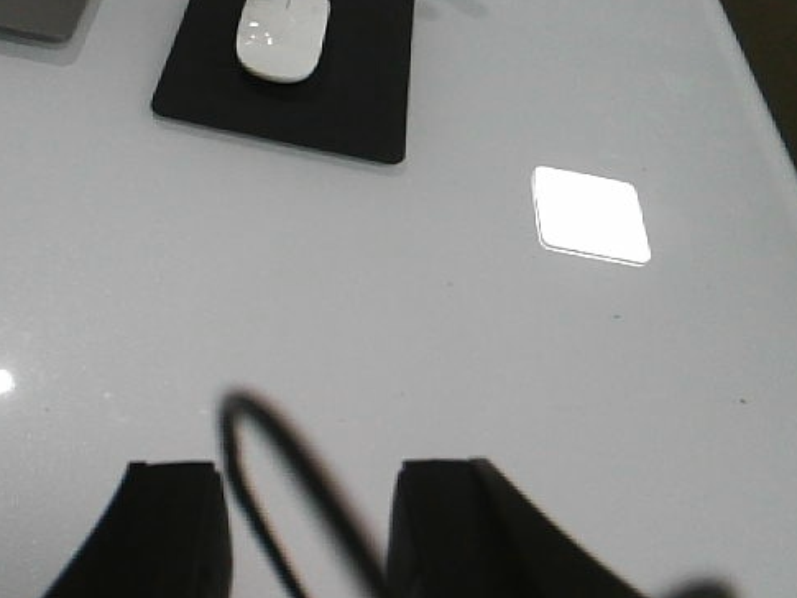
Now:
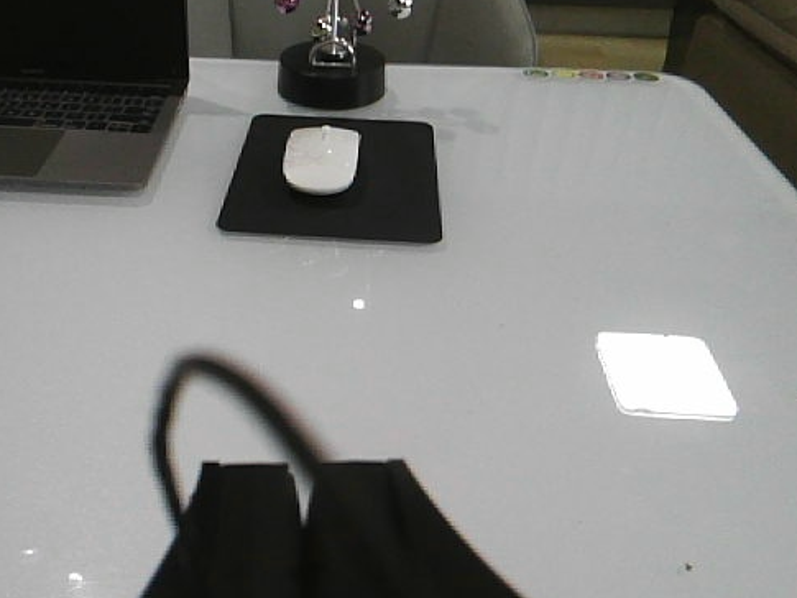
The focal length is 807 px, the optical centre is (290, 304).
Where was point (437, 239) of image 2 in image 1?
[399, 158]
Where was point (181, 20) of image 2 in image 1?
out of view
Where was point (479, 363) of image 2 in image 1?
[421, 329]
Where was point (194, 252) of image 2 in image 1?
[123, 141]
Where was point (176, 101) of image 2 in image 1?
out of view
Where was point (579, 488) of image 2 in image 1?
hidden
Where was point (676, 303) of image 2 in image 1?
[635, 272]
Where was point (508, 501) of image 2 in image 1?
hidden
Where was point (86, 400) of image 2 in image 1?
out of view
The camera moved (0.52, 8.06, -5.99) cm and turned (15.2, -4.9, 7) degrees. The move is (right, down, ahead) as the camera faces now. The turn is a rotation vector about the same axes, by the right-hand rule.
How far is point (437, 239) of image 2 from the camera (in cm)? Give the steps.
Same point in image 1: (399, 158)
Lens distortion: small
Corrected for the turn = (399, 158) rotated by (-15.2, 4.9, -7) degrees = (463, 356)
Parallax in y = 356 - 239 = 117 px
Pixels from centre = 356 - 304 = 52 px
Depth = (focal length · move down - pixels from centre · move ahead) / parallax = (807 · 8.06 - 52 · (-5.99)) / 117 = (6504.42 - (-311.48)) / 117 = 6815.9 / 117 = 58.3 cm
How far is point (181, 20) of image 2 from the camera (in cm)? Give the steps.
Same point in image 1: out of view, so can't triangulate
Depth ≈ 75.8 cm
